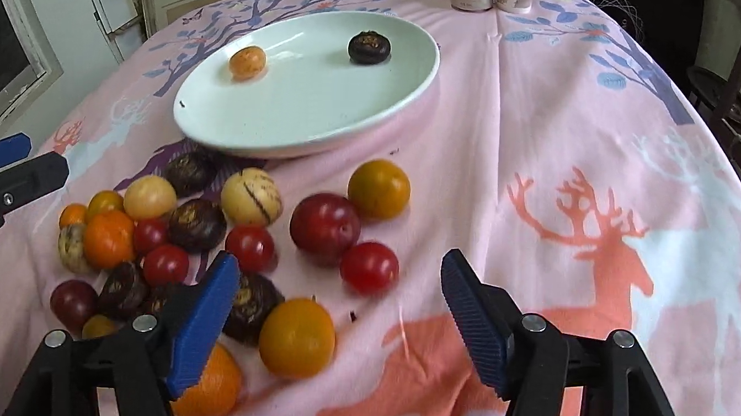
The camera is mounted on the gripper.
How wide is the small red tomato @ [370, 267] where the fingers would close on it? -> approximately 3.0 cm
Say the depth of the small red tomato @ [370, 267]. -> approximately 16.3 cm
